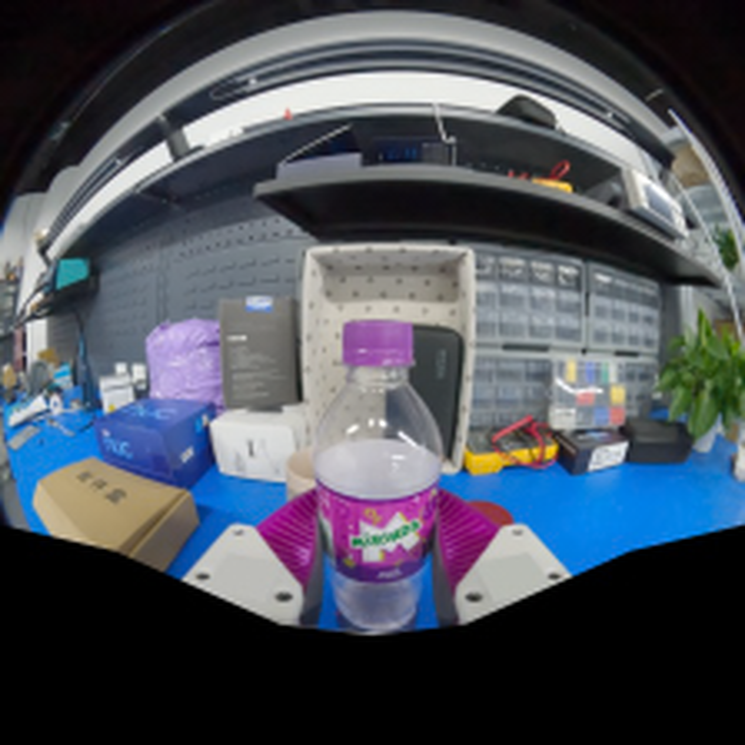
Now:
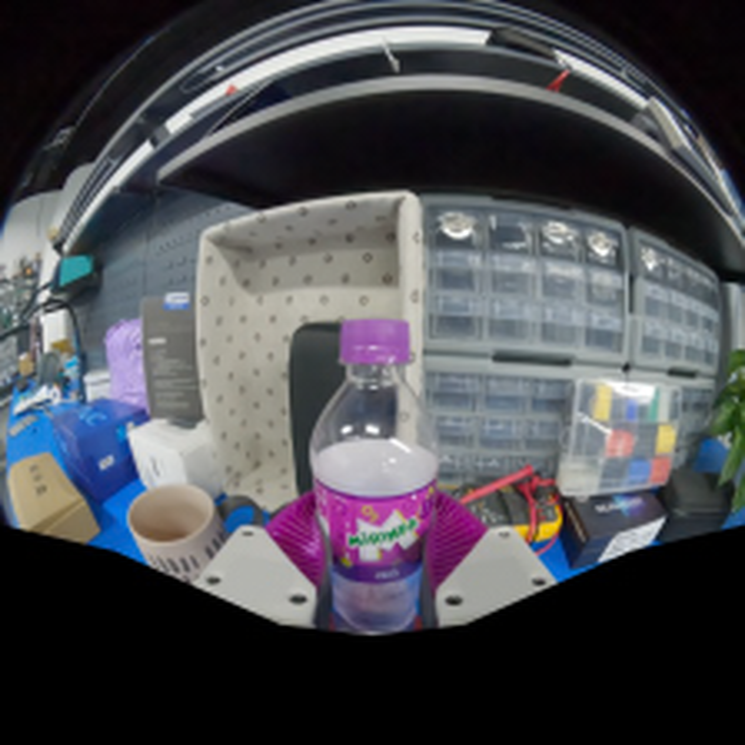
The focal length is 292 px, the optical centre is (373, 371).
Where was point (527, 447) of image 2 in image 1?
[524, 405]
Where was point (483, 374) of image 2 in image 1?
[497, 358]
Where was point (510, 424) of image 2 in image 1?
[514, 389]
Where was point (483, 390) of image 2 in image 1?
[496, 369]
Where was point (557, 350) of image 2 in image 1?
[539, 341]
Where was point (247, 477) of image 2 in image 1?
hidden
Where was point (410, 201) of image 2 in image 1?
[471, 255]
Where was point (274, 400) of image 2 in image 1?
hidden
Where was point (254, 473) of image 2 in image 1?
hidden
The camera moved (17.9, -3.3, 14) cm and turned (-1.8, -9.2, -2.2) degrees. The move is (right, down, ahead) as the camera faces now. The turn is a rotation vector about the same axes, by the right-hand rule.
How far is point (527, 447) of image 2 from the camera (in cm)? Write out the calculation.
Same point in image 1: (524, 405)
Lens distortion: too large to triangulate
Estimated depth ~ 32.6 cm
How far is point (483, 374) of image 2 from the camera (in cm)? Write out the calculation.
Same point in image 1: (497, 358)
Lens distortion: too large to triangulate
Estimated depth ~ 32.3 cm
